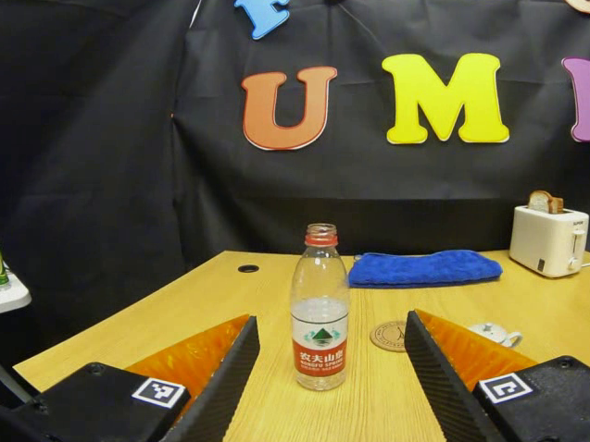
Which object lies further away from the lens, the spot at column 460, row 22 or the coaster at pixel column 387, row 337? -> The spot at column 460, row 22.
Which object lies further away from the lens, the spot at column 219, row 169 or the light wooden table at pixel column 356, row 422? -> The spot at column 219, row 169.
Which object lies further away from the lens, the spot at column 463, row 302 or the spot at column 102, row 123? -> The spot at column 102, row 123.
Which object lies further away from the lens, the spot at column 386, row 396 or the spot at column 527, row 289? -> The spot at column 527, row 289.
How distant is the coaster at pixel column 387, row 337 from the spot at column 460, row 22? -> 36.9 in.
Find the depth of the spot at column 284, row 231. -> 33.8 in.
